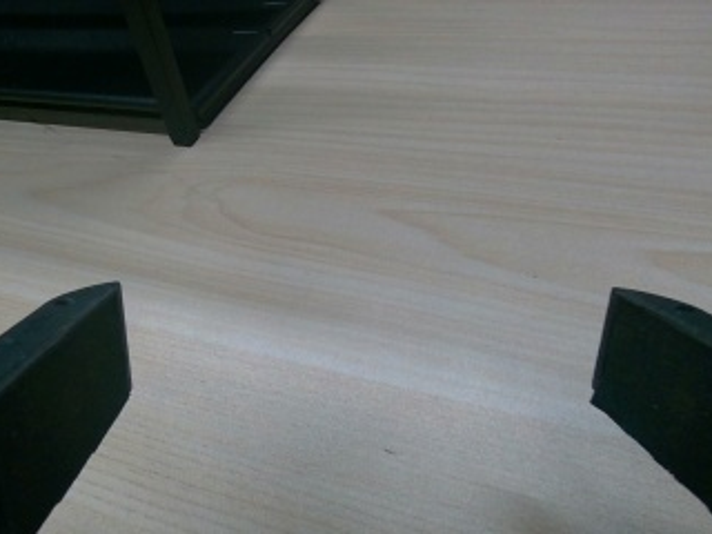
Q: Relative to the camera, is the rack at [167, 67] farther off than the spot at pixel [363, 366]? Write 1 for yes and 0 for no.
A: 1
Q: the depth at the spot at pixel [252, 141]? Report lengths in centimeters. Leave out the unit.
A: 31.2
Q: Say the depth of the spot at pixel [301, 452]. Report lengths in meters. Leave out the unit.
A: 0.170
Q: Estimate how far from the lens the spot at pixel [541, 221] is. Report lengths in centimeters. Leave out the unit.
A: 24.5
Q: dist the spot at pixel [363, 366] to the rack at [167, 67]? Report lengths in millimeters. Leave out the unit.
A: 224
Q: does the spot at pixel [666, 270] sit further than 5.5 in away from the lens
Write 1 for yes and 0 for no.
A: 1
